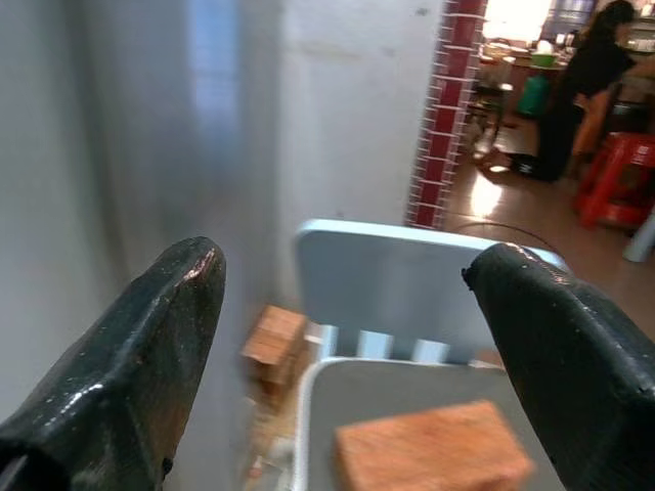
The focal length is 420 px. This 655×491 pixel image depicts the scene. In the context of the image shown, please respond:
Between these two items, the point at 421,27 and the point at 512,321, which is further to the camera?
the point at 421,27

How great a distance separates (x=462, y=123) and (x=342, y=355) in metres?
0.50

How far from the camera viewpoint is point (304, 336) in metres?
1.07

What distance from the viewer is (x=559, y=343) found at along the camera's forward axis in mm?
70

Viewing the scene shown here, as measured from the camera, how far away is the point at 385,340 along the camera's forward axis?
0.62 m

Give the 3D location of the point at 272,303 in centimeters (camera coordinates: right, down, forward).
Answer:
(-13.9, 16.0, 107.9)

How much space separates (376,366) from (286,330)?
1.407 feet

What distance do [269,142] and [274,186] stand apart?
11.1 centimetres

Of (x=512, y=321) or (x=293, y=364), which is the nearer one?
(x=512, y=321)

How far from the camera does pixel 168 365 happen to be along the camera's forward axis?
6.8 centimetres

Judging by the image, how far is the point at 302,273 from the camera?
583 mm

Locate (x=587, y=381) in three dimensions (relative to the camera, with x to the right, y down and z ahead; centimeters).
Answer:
(4.0, 2.1, 6.4)

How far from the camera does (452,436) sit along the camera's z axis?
481 mm

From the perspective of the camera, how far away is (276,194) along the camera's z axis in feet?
3.11

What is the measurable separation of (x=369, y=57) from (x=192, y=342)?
0.83 metres

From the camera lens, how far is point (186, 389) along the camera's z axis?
0.08 meters

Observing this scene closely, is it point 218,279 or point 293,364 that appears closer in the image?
point 218,279

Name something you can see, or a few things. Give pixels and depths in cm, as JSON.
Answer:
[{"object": "brick", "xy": [435, 458], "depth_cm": 45.6}]
